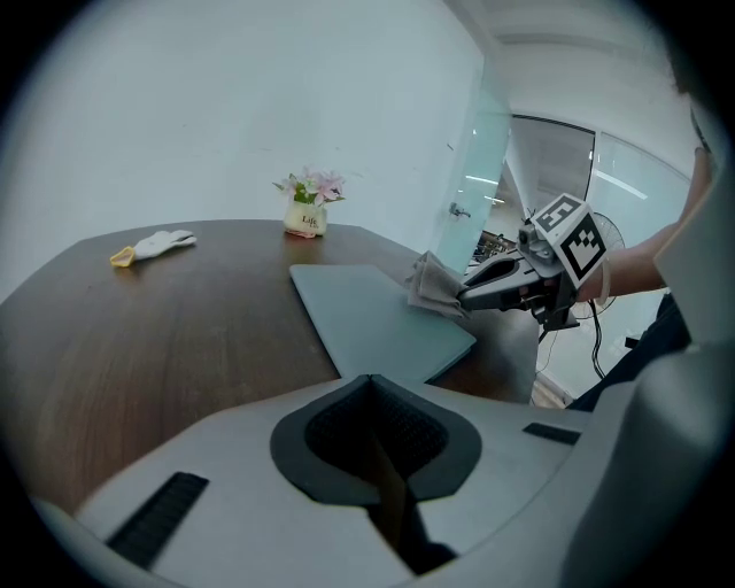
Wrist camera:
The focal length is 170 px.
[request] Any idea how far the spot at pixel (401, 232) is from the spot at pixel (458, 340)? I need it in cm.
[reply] 97.4cm.
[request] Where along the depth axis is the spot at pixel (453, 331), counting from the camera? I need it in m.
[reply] 0.200m.
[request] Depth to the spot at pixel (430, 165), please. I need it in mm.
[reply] 921mm.
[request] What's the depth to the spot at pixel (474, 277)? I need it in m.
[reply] 0.228m.
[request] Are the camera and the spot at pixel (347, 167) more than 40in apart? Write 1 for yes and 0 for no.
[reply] 0
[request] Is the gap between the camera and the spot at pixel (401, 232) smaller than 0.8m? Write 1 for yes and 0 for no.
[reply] 0
